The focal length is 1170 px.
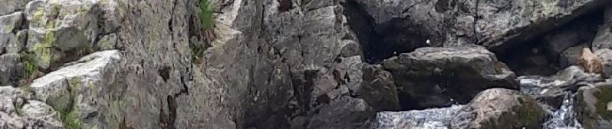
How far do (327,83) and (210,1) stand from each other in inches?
182

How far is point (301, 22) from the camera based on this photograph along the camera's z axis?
24486 mm

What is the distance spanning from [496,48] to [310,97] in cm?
1330

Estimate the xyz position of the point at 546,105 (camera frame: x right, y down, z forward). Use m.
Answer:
(5.20, 0.89, 25.11)

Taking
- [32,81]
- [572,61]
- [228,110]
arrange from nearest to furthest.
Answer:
1. [32,81]
2. [228,110]
3. [572,61]

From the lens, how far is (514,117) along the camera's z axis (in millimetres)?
24094

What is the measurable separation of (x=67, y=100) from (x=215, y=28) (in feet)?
17.3

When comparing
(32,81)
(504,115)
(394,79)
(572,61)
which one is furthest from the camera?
(572,61)

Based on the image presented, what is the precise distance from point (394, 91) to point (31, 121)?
1372 centimetres

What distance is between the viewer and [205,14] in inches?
792

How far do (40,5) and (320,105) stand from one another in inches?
368

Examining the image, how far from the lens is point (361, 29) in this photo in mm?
36391

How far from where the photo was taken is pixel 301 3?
24.8m

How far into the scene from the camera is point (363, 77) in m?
26.5

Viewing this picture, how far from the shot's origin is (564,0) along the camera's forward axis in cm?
3601

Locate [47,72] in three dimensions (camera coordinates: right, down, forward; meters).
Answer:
(-3.49, 0.11, 15.91)

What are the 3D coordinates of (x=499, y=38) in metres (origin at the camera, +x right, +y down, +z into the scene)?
(6.04, -0.80, 36.24)

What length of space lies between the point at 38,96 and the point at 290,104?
367 inches

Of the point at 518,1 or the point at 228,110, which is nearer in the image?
the point at 228,110

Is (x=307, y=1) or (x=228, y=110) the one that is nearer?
(x=228, y=110)

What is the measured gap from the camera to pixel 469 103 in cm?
2558

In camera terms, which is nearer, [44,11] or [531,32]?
[44,11]

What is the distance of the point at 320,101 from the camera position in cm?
2473
